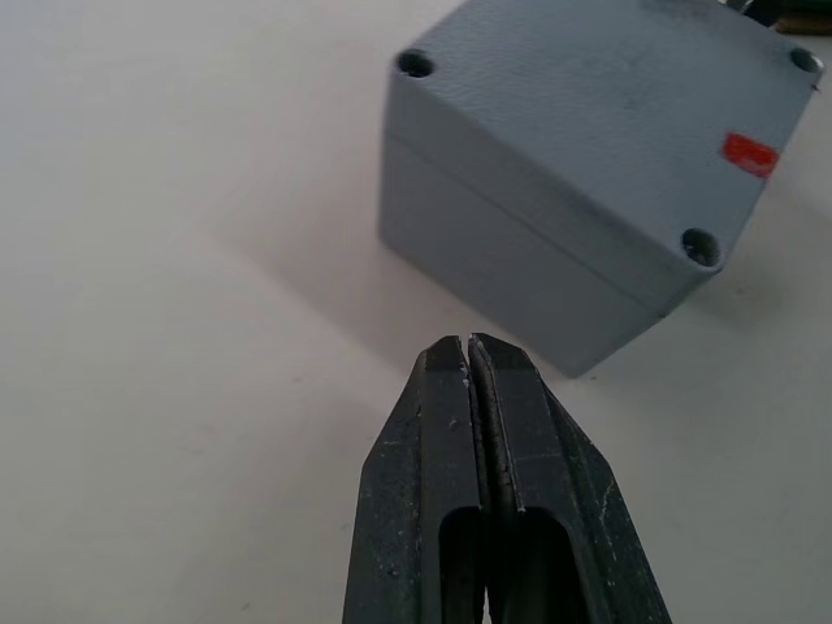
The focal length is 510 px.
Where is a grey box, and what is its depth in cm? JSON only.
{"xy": [581, 148], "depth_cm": 9.6}
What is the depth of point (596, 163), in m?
0.10
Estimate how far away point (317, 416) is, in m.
0.12
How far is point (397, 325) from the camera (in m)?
0.14
